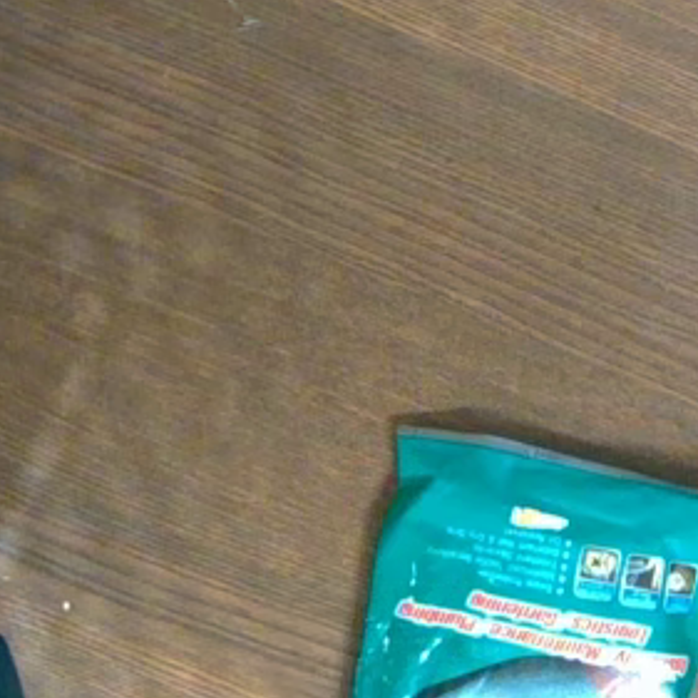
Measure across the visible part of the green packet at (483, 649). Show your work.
Physical span ~ 12.8 cm
Opposite edges: (367, 627), (689, 689)
Span in pixels = sqrt((689 - 367)**2 + (689 - 627)**2) = 328 px
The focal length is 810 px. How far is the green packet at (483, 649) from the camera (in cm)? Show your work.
Depth = focal length * physical span / span in pixels = 810 * 12.8 / 328 = 31.6 cm
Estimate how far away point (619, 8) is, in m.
0.360
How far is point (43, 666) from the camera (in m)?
0.322
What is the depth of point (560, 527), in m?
0.314
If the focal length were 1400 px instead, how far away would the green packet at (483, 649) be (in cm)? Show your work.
Depth = focal length * physical span / span in pixels = 1400 * 12.8 / 328 = 54.6 cm
